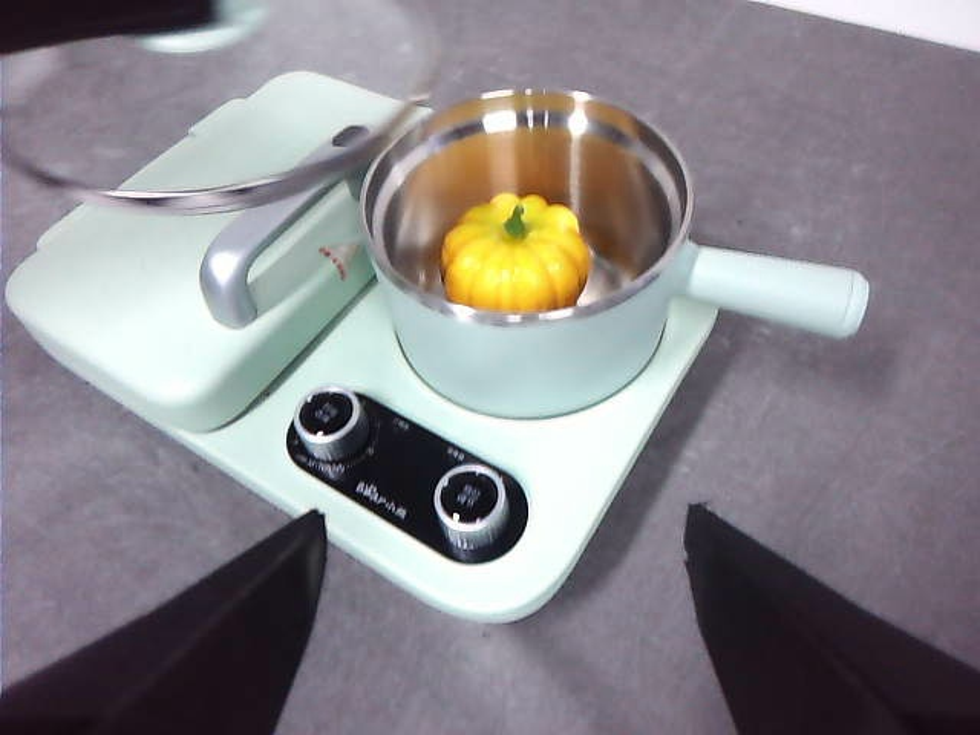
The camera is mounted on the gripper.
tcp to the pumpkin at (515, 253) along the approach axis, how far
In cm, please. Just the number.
24.5
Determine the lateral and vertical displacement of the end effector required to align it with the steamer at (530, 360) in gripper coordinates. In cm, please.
right by 1.2, then down by 3.7
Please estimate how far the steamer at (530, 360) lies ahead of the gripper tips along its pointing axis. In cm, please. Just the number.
18.4
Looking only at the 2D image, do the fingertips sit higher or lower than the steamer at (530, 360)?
lower
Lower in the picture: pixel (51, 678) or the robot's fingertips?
pixel (51, 678)
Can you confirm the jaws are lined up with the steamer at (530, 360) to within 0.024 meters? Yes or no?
no
